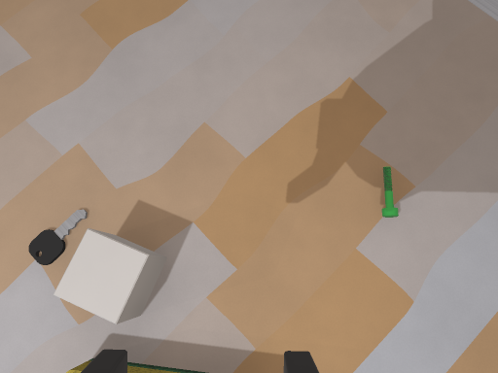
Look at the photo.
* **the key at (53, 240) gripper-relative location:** 114 mm left, 10 mm up, 126 mm forward
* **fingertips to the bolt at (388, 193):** 164 mm
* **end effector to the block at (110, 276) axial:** 85 mm
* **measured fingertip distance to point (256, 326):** 118 mm
